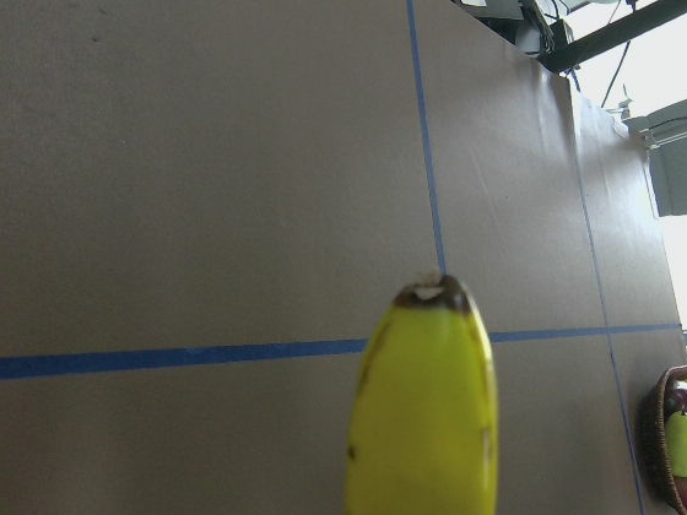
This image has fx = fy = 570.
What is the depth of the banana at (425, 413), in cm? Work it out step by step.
True size ≈ 3.2 cm
Endpoints: (352, 409), (496, 417)
Apparent size = √((496 − 352)² + (417 − 409)²) = 144 px
Depth = focal length × true size / apparent size = 570 × 3.2 / 144 = 12.7 cm
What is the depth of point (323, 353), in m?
0.410
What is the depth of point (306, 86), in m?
0.454
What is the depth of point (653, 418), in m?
0.842
